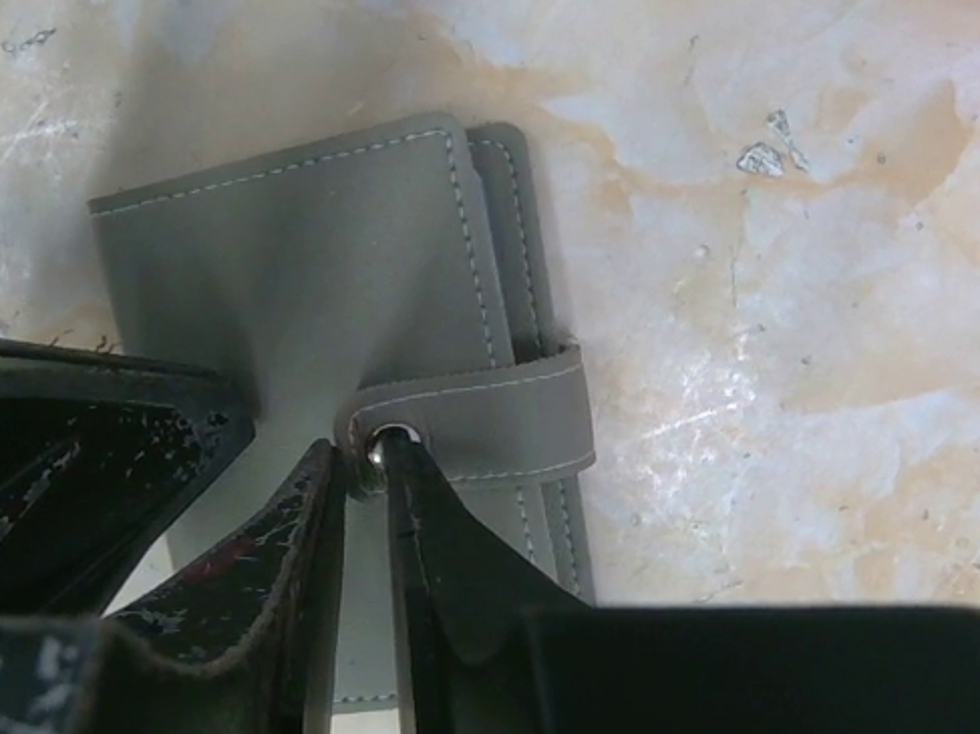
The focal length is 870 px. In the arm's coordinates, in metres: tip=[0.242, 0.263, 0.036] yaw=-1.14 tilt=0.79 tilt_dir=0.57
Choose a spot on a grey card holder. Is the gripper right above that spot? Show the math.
Grey card holder: at (324, 268)
Spot straight below the gripper: (374, 449)
Offset right in the picture ≈ -0.009 m
Offset up in the picture ≈ 0.031 m
Picture right, in the arm's axes = (cos(yaw), sin(yaw)) = (cos(-1.14), sin(-1.14)) = (0.418, -0.909)
Picture up, in the arm's axes = (-sin(yaw), cos(yaw)) = (0.909, 0.418)
Move = offset right × picture right + offset up × picture up = -0.009 × (0.418, -0.909) + 0.031 × (0.909, 0.418) = (0.024, 0.021) m
New position = tip + move = (0.242, 0.263) + (0.024, 0.021) = (0.266, 0.284) m
Distance to move = √(0.024² + 0.021²) = 0.032 m
Lined up (within 0.02 m)? 0.032 ≥ 0.02, so no
